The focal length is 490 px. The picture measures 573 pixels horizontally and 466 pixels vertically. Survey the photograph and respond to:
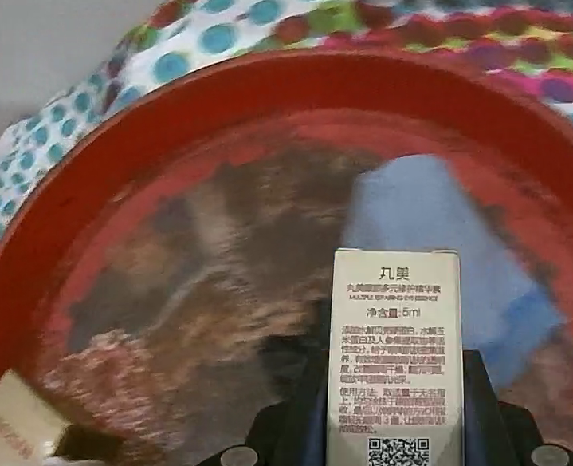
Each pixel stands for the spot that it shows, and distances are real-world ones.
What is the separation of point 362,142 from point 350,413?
0.599 ft

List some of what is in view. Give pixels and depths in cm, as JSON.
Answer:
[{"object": "slim beige box", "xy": [395, 385], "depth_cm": 9.6}, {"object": "folded blue cloth", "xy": [437, 226], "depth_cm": 17.4}, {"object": "small tan box", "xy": [15, 429], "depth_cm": 16.5}, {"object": "round red tray", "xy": [30, 214], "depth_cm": 23.8}]

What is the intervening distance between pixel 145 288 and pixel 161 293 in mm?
10

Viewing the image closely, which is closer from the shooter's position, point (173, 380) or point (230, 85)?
point (173, 380)

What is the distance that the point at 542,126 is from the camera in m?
0.196

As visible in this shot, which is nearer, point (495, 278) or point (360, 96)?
point (495, 278)

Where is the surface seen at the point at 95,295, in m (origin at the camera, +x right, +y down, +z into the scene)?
(-0.102, 0.032, 0.244)

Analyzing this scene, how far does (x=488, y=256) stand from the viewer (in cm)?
17.9

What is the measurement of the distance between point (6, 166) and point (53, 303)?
39.4 cm

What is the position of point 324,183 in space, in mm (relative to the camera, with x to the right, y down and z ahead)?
(19, -25, 247)

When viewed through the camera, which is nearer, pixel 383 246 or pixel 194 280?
pixel 383 246

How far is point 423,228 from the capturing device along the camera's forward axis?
175 mm

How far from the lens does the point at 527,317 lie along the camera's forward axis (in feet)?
0.572

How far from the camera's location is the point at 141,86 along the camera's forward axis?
295mm

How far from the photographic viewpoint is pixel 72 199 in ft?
0.839

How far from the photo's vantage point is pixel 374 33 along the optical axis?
0.298 m

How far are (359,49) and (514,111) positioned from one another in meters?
0.086

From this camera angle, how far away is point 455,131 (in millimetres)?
241
